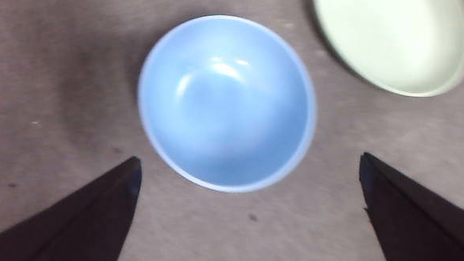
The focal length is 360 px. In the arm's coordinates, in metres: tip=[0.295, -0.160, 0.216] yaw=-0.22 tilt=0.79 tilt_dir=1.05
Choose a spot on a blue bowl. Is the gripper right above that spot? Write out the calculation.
Blue bowl: pixel (227, 94)
Spot straight below the gripper: (187, 202)
Error right in the image: about 0.028 m
Error up in the image: about 0.090 m
Image right, in the arm's axes = (cos(yaw), sin(yaw)) = (cos(-0.22), sin(-0.22)) = (0.976, -0.218)
Image up, in the arm's axes = (-sin(yaw), cos(yaw)) = (0.218, 0.976)
Move = error right * image right + error up * image up = 0.028 * (0.976, -0.218) + 0.090 * (0.218, 0.976) = (0.047, 0.082) m
Target = tip + move = (0.295, -0.160) + (0.047, 0.082) = (0.342, -0.078) m
Distance to move = sqrt(0.047^2 + 0.082^2) = 0.095 m
Lined up (within 0.02 m)? 0.095 >= 0.02, so no
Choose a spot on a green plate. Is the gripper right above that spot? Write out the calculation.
Green plate: pixel (391, 9)
Spot straight below the gripper: (187, 202)
Error right in the image: about 0.223 m
Error up in the image: about 0.215 m
Image right, in the arm's axes = (cos(yaw), sin(yaw)) = (cos(-0.22), sin(-0.22)) = (0.976, -0.218)
Image up, in the arm's axes = (-sin(yaw), cos(yaw)) = (0.218, 0.976)
Move = error right * image right + error up * image up = 0.223 * (0.976, -0.218) + 0.215 * (0.218, 0.976) = (0.265, 0.161) m
Target = tip + move = (0.295, -0.160) + (0.265, 0.161) = (0.560, 0.001) m
Distance to move = sqrt(0.265^2 + 0.161^2) = 0.310 m
Lined up (within 0.02 m)? 0.310 >= 0.02, so no
